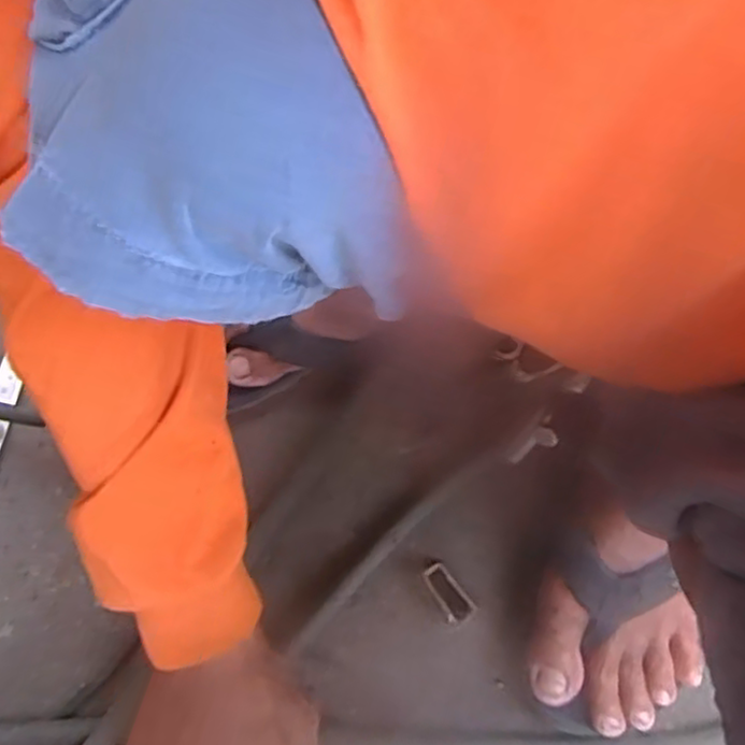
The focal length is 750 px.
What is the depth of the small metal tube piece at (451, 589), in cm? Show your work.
Edge pixels: (425, 566), (466, 620)
Real size ≈ 4.4 cm
Size in the image = √((466 − 425)² + (620 − 566)²) = 68 px
Distance = focal length × real size / size in the image = 750 × 4.4 / 68 = 48.5 cm
